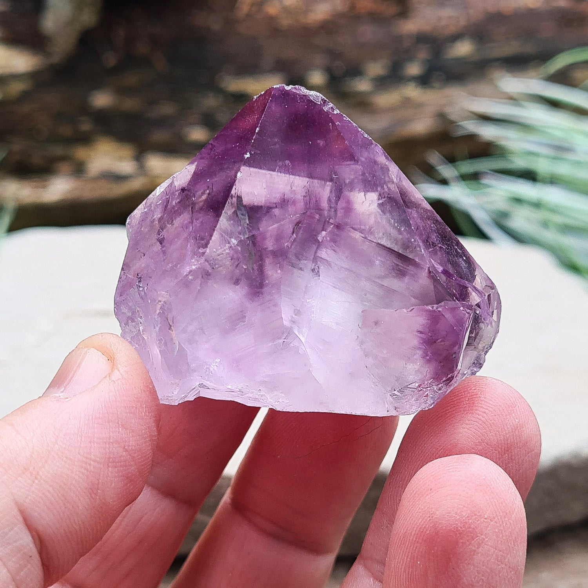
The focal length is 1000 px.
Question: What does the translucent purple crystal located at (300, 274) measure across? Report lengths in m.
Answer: Probably around 0.052 m.

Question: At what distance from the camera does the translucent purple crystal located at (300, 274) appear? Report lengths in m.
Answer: Somewhere near 0.135 m.

